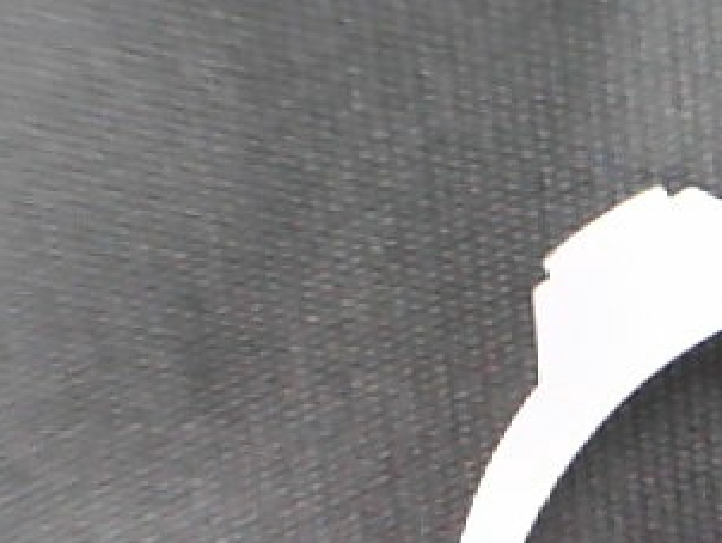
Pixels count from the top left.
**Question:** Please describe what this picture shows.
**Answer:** The picture shows a bright white, curved object with a raised, notched section, set against a grey, textured surface that looks like woven fabric.

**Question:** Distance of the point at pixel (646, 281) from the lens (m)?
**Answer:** 0.138 meters

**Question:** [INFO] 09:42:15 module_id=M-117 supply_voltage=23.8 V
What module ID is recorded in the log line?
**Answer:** M-117

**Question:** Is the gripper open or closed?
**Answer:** This cannot be determined, as no gripper jaws are clearly identifiable in the photo.

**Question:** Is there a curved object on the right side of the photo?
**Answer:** Yes, there is.

